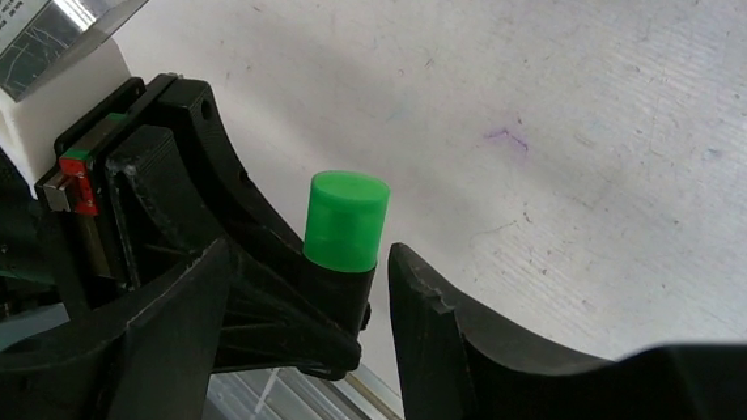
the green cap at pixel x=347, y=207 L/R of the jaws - right
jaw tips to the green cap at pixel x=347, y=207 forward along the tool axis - 0.02 m
